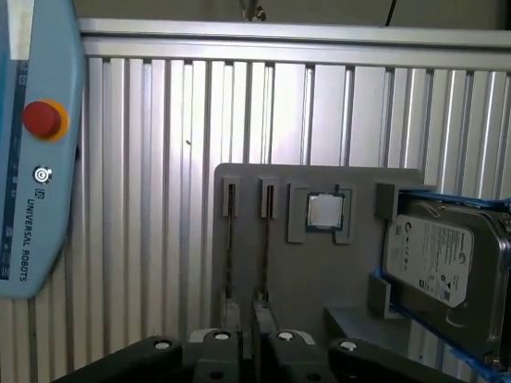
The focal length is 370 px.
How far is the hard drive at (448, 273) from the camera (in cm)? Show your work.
Real span ≈ 10.6 cm
Edge pixels: (448, 197), (448, 341)
Span in the image = 341 - 197 = 144 px
Depth = focal length × real span / span in the image = 370 × 10.6 / 144 = 27.2 cm
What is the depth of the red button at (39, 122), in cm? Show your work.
Real span ≈ 2.8 cm
Edge pixels: (34, 134), (49, 104)
Span in the image = √((49 - 34)² + (134 - 104)²) = 34 px
Depth = focal length × real span / span in the image = 370 × 2.8 / 34 = 30.5 cm
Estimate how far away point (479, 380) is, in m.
0.394
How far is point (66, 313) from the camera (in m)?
0.383
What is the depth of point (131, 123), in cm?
35.9
